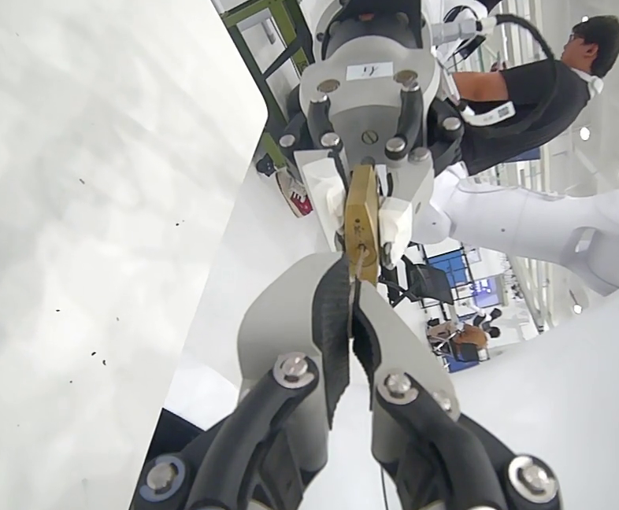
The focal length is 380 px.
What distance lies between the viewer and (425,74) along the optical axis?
185mm

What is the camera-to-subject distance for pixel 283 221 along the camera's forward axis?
89.82 inches

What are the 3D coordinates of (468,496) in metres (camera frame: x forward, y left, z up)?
(0.057, -0.027, -0.041)

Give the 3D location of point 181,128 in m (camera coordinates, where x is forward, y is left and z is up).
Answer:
(0.434, 0.137, 0.135)

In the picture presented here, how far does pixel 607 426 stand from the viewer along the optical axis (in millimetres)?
232

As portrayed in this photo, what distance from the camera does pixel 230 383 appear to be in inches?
30.49

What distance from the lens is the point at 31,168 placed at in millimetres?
262

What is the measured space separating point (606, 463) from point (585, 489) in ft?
0.079

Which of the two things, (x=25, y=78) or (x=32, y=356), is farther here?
(x=25, y=78)

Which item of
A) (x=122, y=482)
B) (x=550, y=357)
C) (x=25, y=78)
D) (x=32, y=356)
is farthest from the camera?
(x=550, y=357)

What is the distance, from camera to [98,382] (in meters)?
0.255

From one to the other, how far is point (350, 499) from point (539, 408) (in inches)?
6.68

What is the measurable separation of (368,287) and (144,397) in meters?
0.232

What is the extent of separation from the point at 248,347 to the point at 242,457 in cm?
2.8

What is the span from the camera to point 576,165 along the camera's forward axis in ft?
16.511

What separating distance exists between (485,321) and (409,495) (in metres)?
5.507

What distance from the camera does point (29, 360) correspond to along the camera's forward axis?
0.731ft

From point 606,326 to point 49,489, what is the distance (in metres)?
0.407

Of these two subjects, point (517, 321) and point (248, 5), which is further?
point (517, 321)

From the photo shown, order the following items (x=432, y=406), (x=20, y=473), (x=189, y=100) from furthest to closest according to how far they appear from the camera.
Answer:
(x=189, y=100) > (x=20, y=473) > (x=432, y=406)

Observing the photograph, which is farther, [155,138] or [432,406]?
[155,138]

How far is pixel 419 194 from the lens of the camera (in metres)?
0.158

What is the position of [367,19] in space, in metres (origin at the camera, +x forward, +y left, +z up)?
(0.218, -0.033, 0.133)
